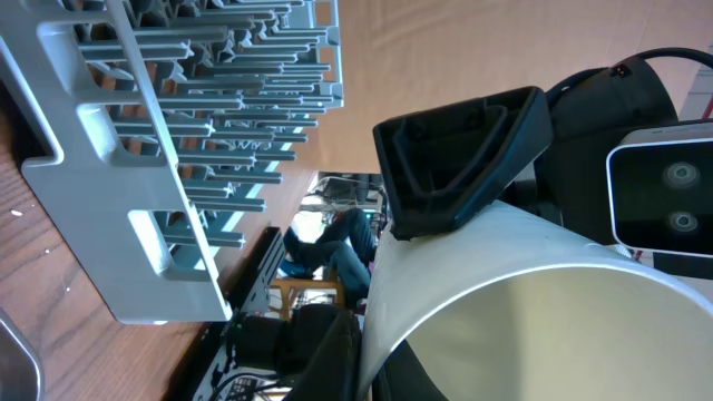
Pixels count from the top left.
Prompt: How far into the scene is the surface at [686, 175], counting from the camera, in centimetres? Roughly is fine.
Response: 12 cm

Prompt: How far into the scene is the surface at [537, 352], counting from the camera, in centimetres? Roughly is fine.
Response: 13 cm

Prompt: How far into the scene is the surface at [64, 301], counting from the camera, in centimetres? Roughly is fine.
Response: 25 cm

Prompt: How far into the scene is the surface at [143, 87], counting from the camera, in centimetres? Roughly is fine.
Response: 18 cm

